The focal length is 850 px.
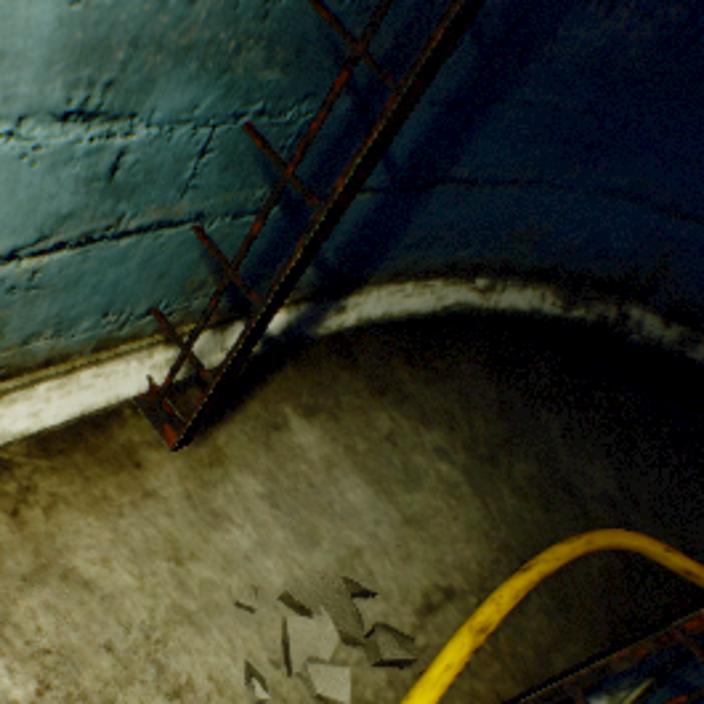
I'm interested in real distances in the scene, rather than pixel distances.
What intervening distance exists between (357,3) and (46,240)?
0.83 metres

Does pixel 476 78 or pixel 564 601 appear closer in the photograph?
pixel 476 78

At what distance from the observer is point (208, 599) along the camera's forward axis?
221cm

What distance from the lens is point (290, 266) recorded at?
202 centimetres

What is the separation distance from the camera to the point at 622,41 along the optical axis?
3033 millimetres

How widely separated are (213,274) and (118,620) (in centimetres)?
102

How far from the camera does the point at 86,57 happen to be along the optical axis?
154cm

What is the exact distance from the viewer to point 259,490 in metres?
2.58

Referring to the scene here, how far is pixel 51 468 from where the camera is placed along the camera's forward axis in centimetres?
223

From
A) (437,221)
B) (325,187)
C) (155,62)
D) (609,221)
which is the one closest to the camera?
(155,62)

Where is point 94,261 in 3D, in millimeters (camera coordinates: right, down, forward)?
(-614, -201, 2016)

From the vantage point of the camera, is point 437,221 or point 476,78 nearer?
point 476,78

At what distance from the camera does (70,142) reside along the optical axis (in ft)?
5.46

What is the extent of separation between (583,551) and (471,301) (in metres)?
1.21

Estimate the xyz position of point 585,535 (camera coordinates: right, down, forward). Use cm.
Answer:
(84, 69, 318)

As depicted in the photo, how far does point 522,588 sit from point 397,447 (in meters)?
0.64

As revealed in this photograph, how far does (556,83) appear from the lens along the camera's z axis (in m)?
3.01

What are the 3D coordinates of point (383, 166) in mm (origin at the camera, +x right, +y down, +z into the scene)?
(73, -520, 2717)

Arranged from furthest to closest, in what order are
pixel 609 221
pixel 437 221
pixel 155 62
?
pixel 609 221 > pixel 437 221 > pixel 155 62

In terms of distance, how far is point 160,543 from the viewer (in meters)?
2.25

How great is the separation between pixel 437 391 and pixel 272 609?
1331mm

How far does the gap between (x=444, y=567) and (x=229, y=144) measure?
150 cm

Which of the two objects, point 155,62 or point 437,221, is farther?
point 437,221
